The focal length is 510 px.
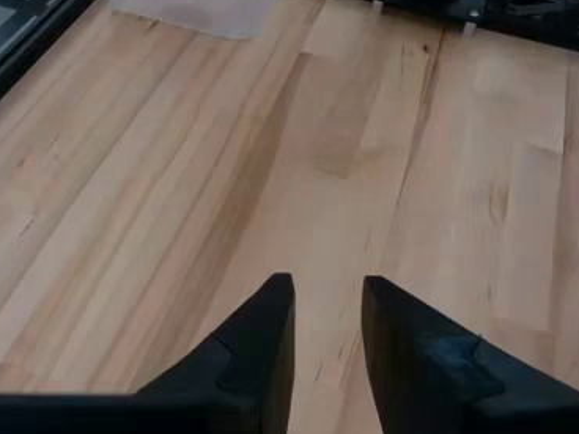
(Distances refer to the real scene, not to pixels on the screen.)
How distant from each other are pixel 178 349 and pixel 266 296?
11.32 inches

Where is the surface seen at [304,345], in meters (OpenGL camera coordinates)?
(0.011, -0.092, -0.366)

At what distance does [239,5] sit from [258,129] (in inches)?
5.48

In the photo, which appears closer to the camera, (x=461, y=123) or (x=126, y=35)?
(x=461, y=123)

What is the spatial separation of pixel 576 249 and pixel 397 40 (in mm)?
291

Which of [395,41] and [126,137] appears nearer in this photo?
[126,137]

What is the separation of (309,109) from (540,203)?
0.749 feet

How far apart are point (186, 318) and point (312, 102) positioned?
0.812 ft

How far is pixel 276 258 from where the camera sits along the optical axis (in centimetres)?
40.4

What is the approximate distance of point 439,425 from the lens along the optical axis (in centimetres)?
6.8

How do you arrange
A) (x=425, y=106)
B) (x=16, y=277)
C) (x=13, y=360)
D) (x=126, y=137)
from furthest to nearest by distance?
(x=425, y=106)
(x=126, y=137)
(x=16, y=277)
(x=13, y=360)

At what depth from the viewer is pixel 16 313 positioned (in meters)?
0.37

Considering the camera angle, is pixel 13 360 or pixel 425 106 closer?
pixel 13 360

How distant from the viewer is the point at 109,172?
1.454 ft

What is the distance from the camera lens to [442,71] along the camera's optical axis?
0.54m

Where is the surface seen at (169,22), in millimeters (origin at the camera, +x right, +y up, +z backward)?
(-133, 216, -563)

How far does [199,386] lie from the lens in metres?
0.06

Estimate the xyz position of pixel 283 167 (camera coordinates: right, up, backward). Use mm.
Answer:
(-5, 44, -456)

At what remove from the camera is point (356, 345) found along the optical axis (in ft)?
1.21

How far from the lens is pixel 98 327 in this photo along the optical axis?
0.37 meters

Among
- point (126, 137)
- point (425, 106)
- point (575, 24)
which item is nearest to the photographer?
point (126, 137)

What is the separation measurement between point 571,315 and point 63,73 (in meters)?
0.51

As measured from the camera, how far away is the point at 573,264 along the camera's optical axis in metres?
0.41
